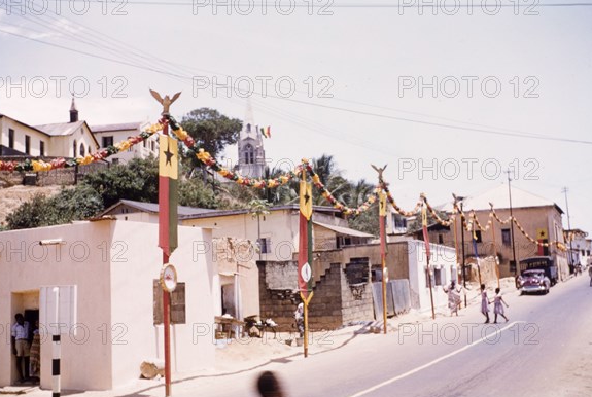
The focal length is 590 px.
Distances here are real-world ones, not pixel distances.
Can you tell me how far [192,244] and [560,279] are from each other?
203 ft

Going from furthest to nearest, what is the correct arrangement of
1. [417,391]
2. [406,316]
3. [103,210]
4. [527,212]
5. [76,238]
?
[527,212]
[103,210]
[406,316]
[76,238]
[417,391]

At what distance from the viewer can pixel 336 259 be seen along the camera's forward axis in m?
37.5

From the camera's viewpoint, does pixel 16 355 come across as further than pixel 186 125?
No

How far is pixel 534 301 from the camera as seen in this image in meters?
38.2

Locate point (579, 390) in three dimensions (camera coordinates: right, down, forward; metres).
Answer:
(6.38, 4.33, 13.30)

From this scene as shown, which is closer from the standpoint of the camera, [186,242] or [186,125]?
[186,242]

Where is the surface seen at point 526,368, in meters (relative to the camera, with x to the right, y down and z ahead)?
(6.15, 4.54, 15.72)

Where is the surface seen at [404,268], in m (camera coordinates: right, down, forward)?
(6.72, 4.39, 36.65)

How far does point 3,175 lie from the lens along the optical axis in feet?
190

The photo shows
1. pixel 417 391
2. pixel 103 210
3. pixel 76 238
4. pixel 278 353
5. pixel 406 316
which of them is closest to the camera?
pixel 417 391

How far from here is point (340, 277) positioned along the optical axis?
2707 cm

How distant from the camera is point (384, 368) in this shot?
53.7ft

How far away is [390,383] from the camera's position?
14.1m

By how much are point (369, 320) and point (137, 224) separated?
1625 centimetres

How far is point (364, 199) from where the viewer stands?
56311mm

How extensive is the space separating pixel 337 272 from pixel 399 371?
1144 centimetres

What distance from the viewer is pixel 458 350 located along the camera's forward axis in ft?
63.8

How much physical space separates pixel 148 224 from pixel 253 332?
33.1ft

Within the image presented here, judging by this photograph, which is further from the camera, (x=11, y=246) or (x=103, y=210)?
(x=103, y=210)

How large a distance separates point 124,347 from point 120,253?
7.81ft

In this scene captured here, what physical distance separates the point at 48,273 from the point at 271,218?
79.9 feet

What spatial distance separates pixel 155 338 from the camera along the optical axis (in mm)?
16199
